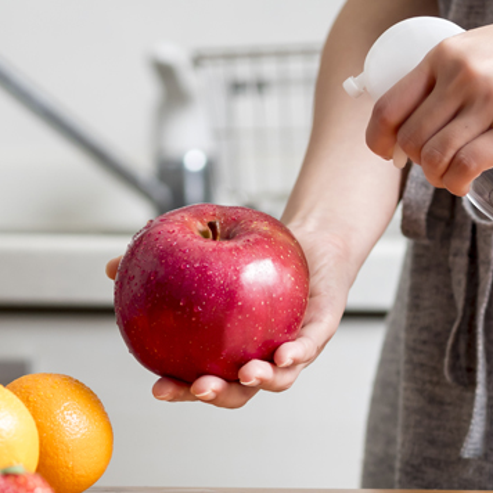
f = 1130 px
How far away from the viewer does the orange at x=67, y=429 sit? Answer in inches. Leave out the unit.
23.6
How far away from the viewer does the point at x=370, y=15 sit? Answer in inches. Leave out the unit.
33.6
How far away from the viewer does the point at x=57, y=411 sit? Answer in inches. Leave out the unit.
23.7
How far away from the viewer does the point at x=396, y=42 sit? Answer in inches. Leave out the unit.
24.5
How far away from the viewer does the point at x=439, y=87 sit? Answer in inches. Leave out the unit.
22.9
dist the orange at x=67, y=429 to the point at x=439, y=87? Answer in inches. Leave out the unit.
10.5
